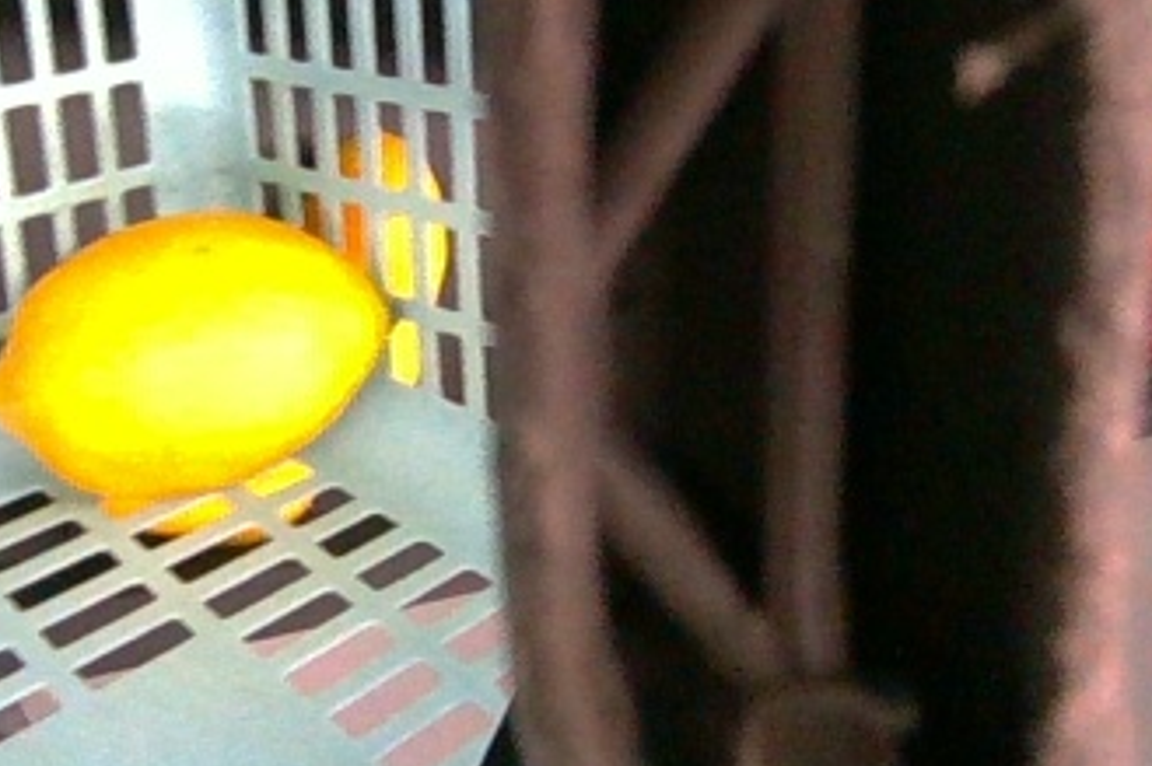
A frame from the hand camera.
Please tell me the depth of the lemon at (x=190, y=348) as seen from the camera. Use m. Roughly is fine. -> The depth is 0.31 m.
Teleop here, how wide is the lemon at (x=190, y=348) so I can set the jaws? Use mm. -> That'd be about 75 mm.
